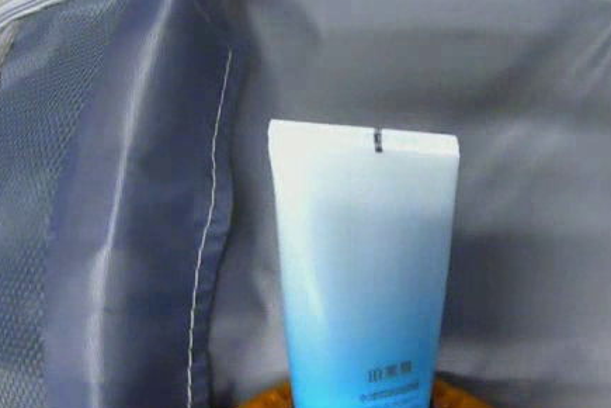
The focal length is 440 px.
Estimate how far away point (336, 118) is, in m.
0.15
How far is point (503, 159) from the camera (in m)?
0.15
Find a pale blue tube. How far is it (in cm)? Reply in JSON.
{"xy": [364, 179], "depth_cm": 7.4}
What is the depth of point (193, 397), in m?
0.10
